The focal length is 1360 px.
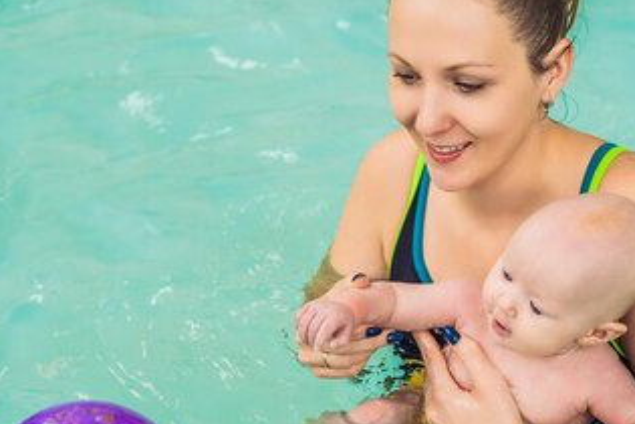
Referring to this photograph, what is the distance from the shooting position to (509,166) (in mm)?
2977

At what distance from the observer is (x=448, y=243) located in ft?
10.3

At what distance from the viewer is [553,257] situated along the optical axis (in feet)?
8.79

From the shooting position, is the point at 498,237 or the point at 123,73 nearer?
the point at 498,237

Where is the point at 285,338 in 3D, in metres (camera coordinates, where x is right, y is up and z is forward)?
(-0.09, -0.37, 3.97)

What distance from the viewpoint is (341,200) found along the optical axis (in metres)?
4.85

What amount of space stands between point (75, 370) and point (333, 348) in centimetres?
133

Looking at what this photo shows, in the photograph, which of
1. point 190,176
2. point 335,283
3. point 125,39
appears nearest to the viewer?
point 335,283

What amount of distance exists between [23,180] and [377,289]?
7.61ft

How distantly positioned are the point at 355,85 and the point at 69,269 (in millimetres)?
1740

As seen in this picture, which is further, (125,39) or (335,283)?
(125,39)

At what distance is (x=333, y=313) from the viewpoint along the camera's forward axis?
2.83m

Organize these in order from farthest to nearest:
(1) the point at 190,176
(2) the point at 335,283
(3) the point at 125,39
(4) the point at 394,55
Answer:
(3) the point at 125,39
(1) the point at 190,176
(2) the point at 335,283
(4) the point at 394,55

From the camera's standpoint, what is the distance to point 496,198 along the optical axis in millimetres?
3047

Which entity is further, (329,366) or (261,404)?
(261,404)

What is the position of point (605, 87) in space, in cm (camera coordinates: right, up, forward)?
(122, 53, 571)

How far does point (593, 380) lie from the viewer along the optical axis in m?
2.84

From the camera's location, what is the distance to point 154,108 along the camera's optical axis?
547cm

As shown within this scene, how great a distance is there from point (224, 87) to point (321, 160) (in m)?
0.74

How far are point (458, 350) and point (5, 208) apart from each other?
2.30m

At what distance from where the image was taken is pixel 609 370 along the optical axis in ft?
9.34

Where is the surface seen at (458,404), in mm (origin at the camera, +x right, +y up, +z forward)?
(302, -413, 2889)

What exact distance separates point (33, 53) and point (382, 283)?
3.24 metres
